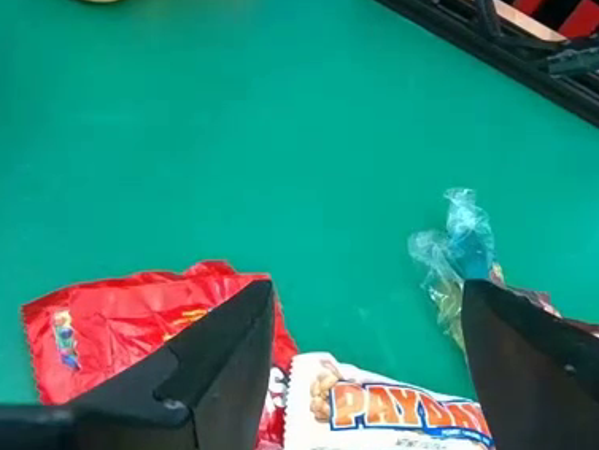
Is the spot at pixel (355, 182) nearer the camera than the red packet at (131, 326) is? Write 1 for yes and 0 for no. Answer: 0
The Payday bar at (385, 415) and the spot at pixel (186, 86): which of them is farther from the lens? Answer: spot at pixel (186, 86)
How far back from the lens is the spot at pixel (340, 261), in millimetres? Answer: 252
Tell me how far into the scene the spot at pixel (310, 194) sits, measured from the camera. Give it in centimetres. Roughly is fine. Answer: 27
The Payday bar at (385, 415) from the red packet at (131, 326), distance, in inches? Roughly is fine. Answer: 4
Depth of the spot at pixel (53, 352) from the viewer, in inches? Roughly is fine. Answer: 7
